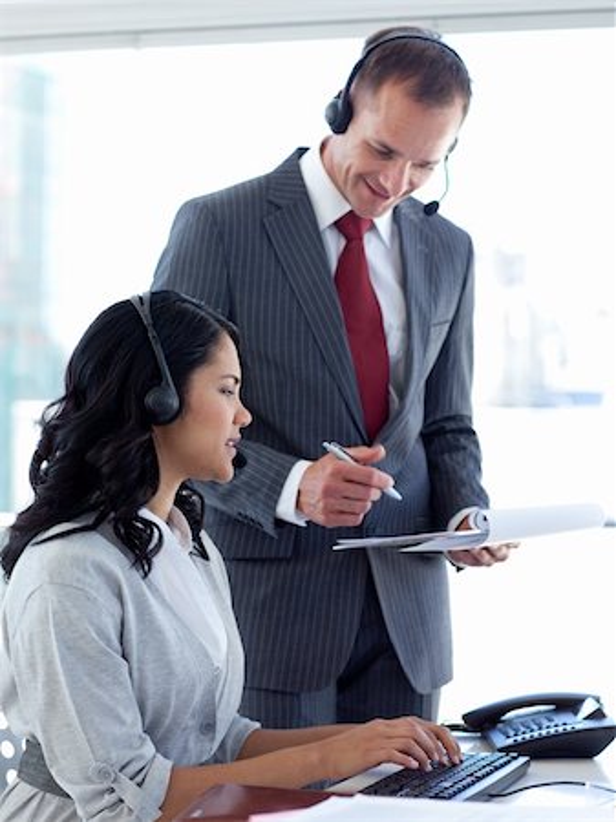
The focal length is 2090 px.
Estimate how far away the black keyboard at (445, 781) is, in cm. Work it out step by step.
Edges: (369, 784), (521, 778)
True size ≈ 19.8 cm
Apparent size = √((521 − 369)² + (784 − 778)²) = 152 px
Distance = focal length × true size / apparent size = 2090 × 19.8 / 152 = 272.2 cm
